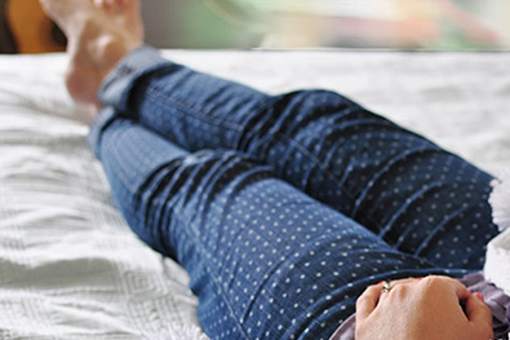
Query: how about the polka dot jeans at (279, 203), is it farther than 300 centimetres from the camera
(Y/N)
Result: N.
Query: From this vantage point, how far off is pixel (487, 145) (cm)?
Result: 183.5 centimetres from the camera.
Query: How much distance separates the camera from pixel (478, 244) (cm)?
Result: Looks like 138.0 centimetres.
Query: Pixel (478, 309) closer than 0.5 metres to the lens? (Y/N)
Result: N.
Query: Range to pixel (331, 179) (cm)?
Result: Estimated at 148.0 centimetres.
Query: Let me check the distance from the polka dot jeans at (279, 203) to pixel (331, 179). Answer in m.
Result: Best guess: 0.098 metres.
